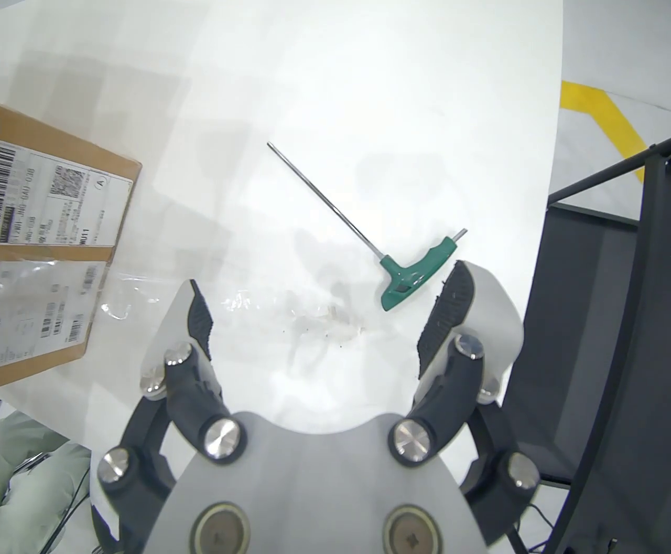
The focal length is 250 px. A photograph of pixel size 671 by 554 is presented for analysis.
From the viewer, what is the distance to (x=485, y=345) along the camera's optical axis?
3.16 inches

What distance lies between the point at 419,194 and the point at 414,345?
130mm

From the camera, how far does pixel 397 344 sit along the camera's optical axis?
0.712ft

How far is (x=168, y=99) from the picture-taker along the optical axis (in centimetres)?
25.0

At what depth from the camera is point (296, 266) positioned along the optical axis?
23.0 cm

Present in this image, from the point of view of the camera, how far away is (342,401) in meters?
0.227

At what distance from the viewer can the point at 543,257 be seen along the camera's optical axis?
2.194 ft

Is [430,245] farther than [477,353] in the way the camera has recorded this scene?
Yes

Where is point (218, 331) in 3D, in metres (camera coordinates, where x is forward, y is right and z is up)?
(0.247, -0.105, -0.063)

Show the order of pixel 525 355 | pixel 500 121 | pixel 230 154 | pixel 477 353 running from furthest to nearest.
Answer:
pixel 525 355 → pixel 230 154 → pixel 500 121 → pixel 477 353

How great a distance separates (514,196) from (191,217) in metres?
0.295

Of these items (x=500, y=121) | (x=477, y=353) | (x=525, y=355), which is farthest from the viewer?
(x=525, y=355)

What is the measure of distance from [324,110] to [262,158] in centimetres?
7.2

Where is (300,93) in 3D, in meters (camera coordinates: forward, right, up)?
(0.226, -0.022, 0.163)

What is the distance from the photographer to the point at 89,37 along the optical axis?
0.269m

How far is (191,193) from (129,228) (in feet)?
0.268

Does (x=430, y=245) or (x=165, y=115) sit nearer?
(x=430, y=245)

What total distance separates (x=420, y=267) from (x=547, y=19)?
0.256m

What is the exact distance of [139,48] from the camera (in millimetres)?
255

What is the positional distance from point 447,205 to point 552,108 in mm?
123

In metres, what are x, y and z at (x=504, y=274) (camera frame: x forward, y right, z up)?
(0.201, 0.150, -0.005)

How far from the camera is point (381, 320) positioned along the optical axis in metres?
0.219

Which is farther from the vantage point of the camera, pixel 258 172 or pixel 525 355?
pixel 525 355
